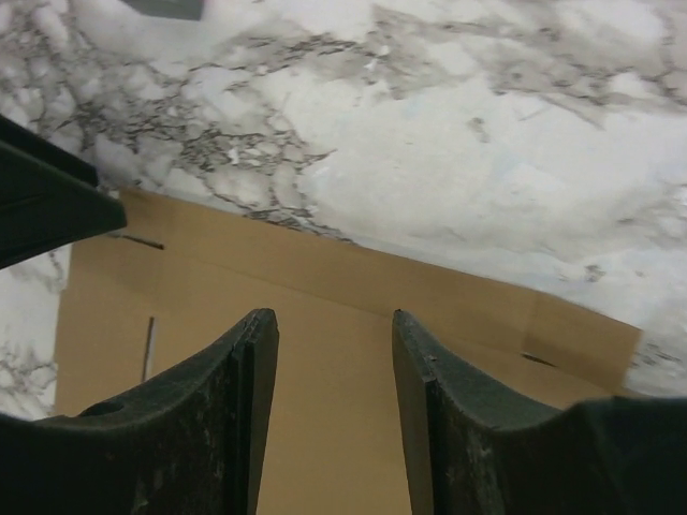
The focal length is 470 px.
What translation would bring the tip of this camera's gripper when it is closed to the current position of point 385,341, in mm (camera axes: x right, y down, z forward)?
(24, 21, 75)

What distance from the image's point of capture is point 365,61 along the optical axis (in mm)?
226

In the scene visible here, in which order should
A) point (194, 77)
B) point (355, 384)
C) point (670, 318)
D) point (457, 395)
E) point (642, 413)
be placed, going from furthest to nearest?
1. point (194, 77)
2. point (355, 384)
3. point (670, 318)
4. point (457, 395)
5. point (642, 413)

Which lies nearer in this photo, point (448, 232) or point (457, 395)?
point (457, 395)

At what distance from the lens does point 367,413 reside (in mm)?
229

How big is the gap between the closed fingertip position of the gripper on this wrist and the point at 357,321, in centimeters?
8.2

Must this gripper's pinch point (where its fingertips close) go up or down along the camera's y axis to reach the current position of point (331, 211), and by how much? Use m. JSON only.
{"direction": "up", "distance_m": 0.043}

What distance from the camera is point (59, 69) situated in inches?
11.61

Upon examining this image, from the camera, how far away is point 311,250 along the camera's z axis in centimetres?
23.8

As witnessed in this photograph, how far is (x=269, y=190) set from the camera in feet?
0.807

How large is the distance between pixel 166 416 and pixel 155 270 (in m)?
0.222

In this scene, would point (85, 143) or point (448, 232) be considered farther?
point (85, 143)

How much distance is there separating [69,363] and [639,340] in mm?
320

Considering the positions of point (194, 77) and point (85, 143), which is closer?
point (194, 77)

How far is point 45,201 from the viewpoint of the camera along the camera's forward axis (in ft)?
0.666

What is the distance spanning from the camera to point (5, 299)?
0.318 m

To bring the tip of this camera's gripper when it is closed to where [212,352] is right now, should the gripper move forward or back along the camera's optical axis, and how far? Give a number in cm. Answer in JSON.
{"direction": "back", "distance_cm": 4.4}

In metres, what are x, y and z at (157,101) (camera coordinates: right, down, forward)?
(-0.107, -0.090, 0.269)

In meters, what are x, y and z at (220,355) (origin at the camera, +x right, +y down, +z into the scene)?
(-0.027, 0.022, 0.102)

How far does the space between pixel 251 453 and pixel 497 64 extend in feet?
0.609

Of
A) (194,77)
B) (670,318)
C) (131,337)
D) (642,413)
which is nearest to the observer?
(642,413)

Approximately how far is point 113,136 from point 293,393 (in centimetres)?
18.6

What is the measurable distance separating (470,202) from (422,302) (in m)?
0.051

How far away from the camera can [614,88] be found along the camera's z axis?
190 millimetres

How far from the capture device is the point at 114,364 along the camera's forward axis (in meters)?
0.286

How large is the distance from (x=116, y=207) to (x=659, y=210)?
24.0 cm

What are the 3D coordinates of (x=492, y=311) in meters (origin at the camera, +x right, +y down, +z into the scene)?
(0.066, 0.024, 0.206)
